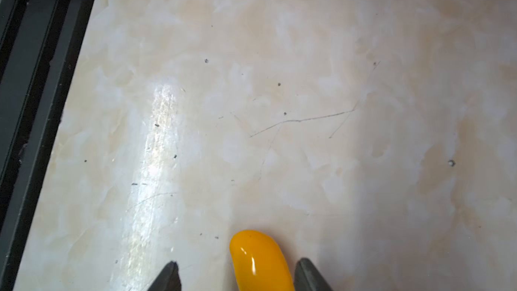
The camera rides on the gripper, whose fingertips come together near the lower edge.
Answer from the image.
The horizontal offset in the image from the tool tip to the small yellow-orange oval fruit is 1.0 centimetres to the right.
